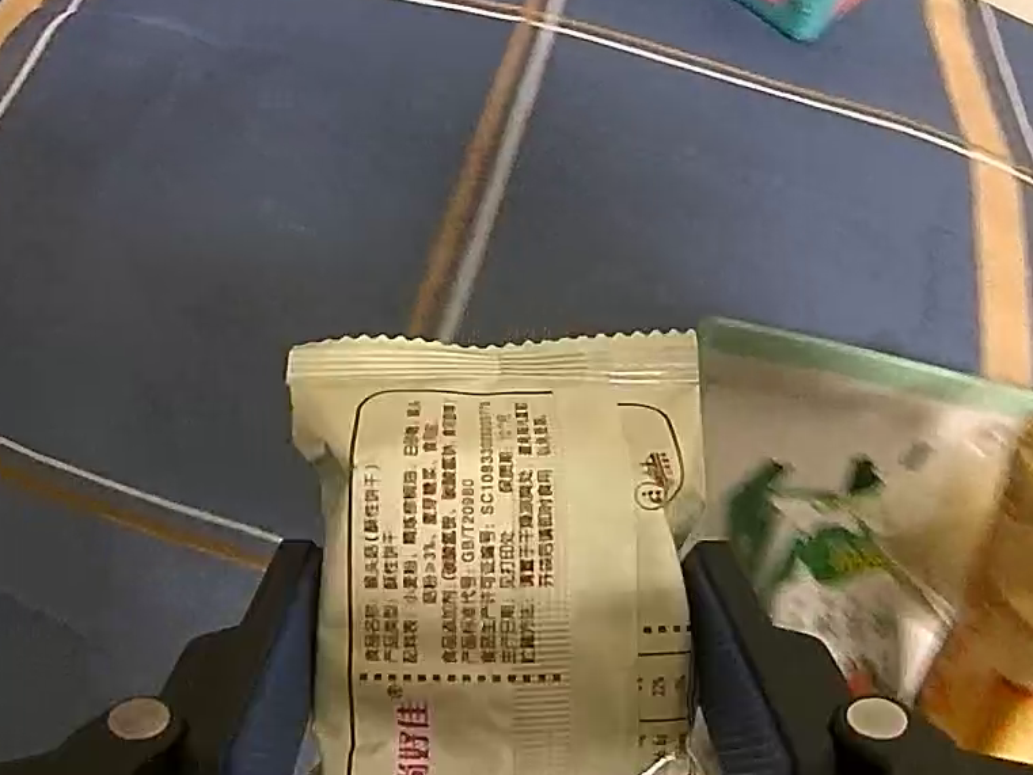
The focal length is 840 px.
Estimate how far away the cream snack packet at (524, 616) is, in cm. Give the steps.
Actual size: about 4.9 cm
Edges: (319, 620), (687, 613)
Size in the image = sqrt((687 - 319)^2 + (620 - 613)^2) = 368 px
Distance from the camera = focal length * actual size / size in the image = 840 * 4.9 / 368 = 11.2 cm
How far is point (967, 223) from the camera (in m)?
0.302
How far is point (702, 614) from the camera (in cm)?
10.4
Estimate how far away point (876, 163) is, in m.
0.311
